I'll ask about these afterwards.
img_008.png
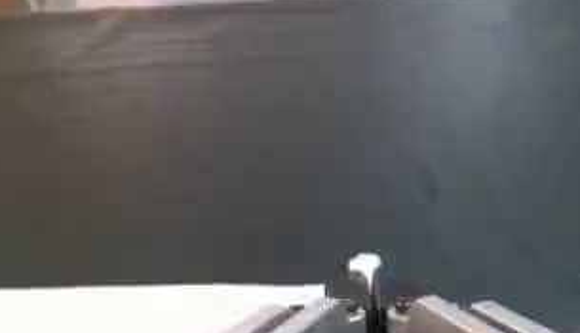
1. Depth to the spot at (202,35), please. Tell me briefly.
Its depth is about 0.464 meters.
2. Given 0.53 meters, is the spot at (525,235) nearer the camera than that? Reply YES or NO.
YES
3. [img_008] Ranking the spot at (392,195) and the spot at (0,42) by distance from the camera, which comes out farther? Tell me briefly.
That would be the spot at (0,42).
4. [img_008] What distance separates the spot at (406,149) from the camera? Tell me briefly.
I'd say 0.317 meters.
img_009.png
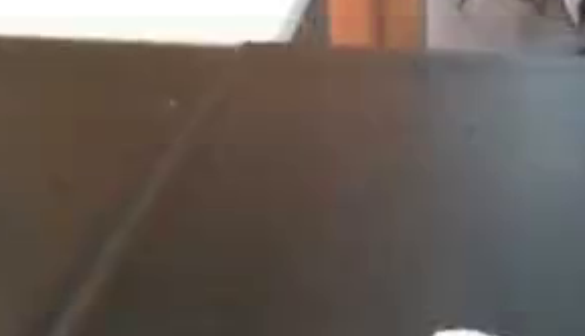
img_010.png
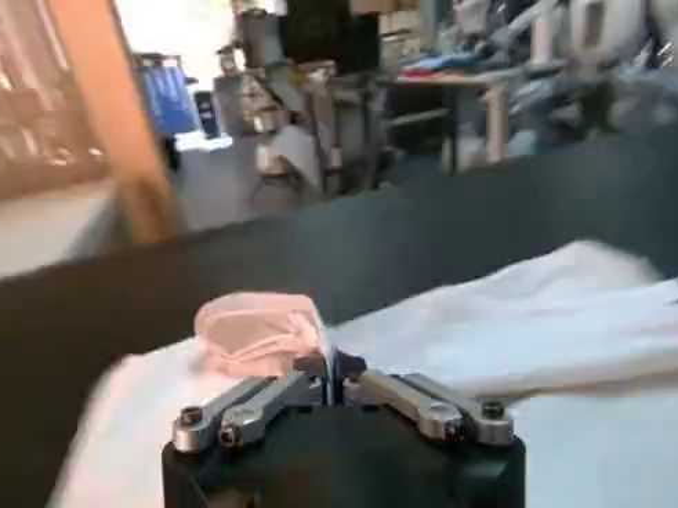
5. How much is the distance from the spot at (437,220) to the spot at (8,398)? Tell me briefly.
0.465 meters or so.
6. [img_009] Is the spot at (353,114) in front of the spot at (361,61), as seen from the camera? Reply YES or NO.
YES
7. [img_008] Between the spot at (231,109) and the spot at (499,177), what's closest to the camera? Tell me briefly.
Going with the spot at (499,177).
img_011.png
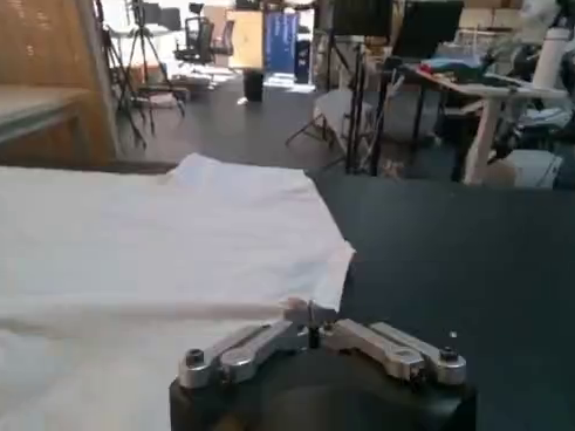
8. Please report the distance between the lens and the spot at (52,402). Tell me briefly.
It's 0.221 meters away.
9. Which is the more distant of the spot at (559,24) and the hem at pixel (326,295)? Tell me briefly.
The more distant is the spot at (559,24).
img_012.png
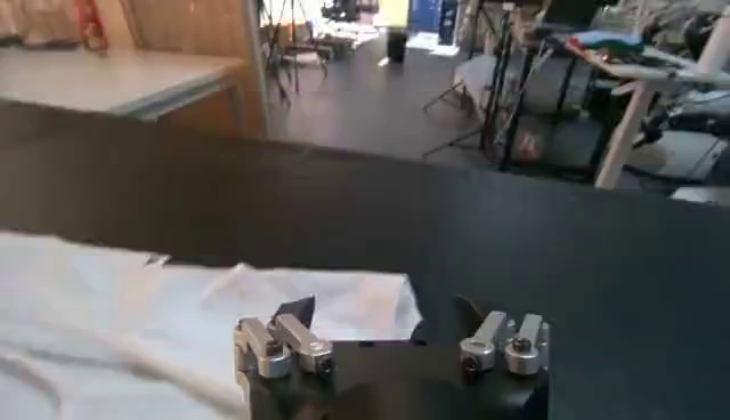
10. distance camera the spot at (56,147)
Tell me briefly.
It's about 0.626 meters away.
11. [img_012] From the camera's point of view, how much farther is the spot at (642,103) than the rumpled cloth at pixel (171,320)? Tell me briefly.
1.076 meters, approximately.
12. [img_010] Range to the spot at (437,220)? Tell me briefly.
Depth: 0.555 meters.
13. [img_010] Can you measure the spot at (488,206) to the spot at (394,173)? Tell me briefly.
3.222 meters
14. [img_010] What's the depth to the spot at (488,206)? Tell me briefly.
About 0.572 meters.
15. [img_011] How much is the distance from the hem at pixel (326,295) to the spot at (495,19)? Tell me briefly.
Roughly 8.070 meters in a straight line.
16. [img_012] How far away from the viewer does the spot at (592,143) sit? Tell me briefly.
2.932 meters or so.
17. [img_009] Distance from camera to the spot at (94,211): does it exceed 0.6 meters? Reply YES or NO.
NO
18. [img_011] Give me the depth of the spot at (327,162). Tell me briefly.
Somewhere near 3.109 meters.
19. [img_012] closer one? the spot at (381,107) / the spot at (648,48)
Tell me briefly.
The spot at (648,48) is closer to the camera.
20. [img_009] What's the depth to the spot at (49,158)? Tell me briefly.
Around 0.416 meters.
